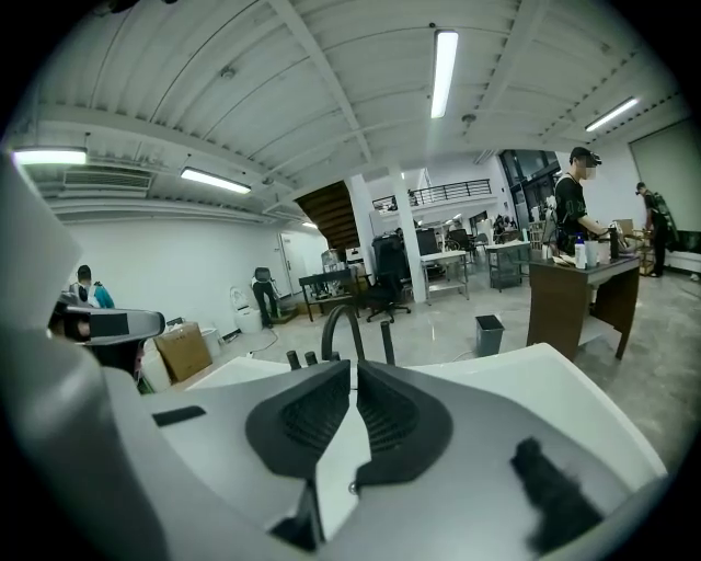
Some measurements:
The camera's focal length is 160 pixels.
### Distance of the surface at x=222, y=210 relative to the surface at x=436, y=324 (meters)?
4.4

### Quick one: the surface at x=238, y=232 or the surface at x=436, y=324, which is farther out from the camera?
surface at x=238, y=232

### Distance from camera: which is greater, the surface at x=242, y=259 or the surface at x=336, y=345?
surface at x=242, y=259

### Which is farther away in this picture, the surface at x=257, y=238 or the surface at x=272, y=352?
surface at x=257, y=238

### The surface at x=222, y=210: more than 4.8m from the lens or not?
No

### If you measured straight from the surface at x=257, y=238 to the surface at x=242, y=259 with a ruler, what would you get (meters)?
0.8

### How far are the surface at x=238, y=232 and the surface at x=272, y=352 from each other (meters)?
3.1

